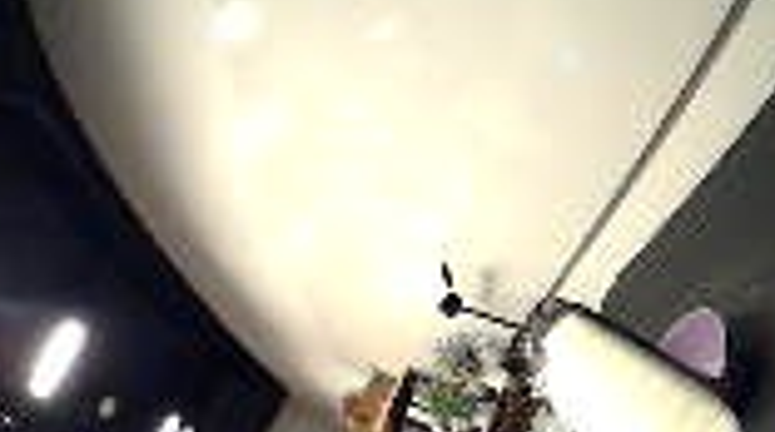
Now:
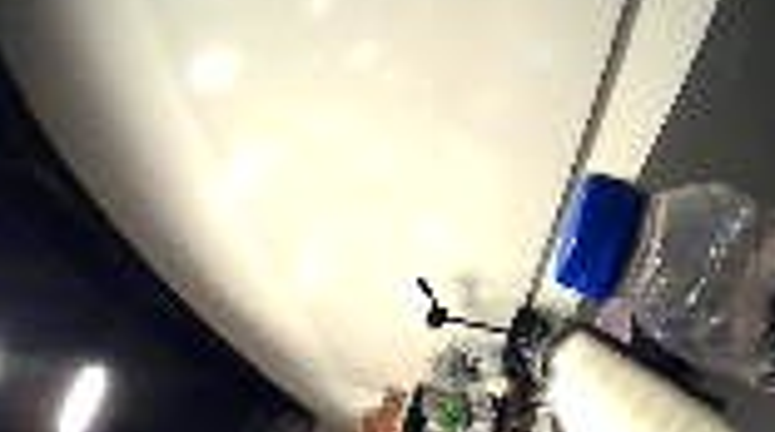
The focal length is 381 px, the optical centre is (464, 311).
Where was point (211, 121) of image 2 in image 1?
[241, 75]
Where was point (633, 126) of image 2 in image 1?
[691, 149]
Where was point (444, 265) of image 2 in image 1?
[462, 256]
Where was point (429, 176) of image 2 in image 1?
[473, 164]
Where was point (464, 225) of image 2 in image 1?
[497, 218]
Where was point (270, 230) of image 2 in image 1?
[282, 198]
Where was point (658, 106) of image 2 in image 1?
[719, 135]
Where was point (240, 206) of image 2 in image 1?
[254, 168]
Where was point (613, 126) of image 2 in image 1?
[672, 146]
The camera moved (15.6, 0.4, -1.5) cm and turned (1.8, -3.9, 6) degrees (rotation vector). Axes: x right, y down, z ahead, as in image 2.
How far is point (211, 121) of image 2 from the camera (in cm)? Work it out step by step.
In image 1: (241, 75)
Lens distortion: too large to triangulate
Estimated depth: about 110.6 cm
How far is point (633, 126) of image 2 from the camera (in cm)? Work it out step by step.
In image 1: (691, 149)
Lens distortion: too large to triangulate
Estimated depth: about 73.0 cm
